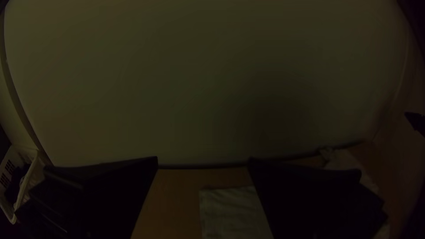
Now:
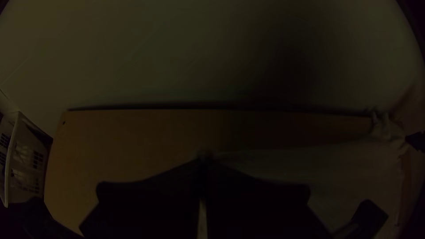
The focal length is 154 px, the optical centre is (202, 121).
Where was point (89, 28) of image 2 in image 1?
[138, 123]
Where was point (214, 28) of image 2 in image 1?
[200, 130]
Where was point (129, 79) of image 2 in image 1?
[156, 151]
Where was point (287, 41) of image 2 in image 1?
[236, 130]
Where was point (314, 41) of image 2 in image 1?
[252, 126]
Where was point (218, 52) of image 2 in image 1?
[202, 140]
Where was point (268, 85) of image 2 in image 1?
[232, 152]
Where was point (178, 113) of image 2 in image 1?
[182, 171]
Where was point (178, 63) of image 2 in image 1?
[183, 145]
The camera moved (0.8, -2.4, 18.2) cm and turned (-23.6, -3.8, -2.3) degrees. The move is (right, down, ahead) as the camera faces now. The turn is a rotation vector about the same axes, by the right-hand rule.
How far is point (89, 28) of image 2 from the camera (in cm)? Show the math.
Match in image 1: (138, 123)
Lens distortion: too large to triangulate
Depth ≈ 10.6 cm
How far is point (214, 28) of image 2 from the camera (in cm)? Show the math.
Match in image 1: (200, 130)
Lens distortion: too large to triangulate
Depth ≈ 12.7 cm
